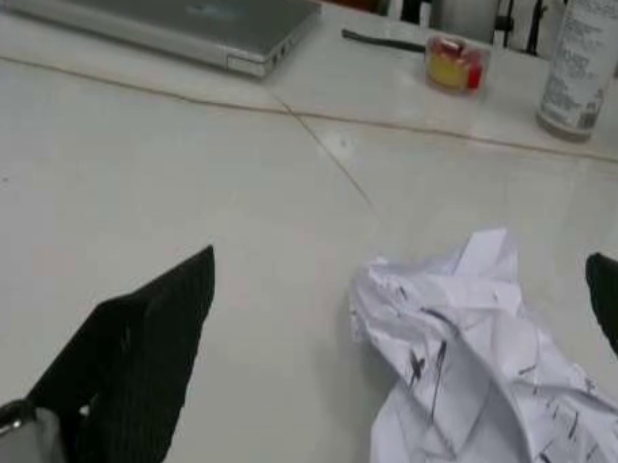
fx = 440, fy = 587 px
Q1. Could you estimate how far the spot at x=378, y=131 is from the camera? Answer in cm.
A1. Roughly 37.1 centimetres.

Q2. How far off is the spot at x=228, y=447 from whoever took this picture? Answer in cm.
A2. Depth: 18.1 centimetres.

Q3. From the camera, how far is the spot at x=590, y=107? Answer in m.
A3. Approximately 0.374 metres.

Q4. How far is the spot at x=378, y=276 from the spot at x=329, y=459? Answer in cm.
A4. Somewhere around 6.0 centimetres.

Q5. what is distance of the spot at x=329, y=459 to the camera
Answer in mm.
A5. Roughly 179 millimetres.

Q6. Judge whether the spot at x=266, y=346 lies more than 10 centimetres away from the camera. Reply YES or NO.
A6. YES

